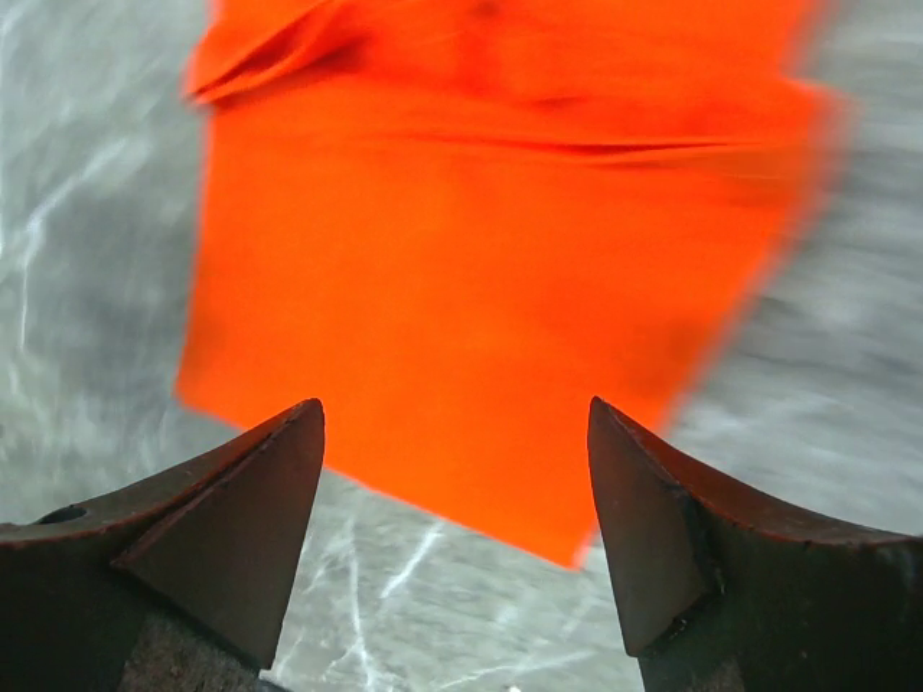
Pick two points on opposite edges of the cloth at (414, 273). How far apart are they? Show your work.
Actual size ≈ 22.3 cm
Edges: (196, 266), (754, 285)
Size in the image = sqrt((754 - 196)^2 + (285 - 266)^2) = 558 px
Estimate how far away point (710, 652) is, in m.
0.07
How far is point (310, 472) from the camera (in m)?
0.14
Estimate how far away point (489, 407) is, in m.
0.22
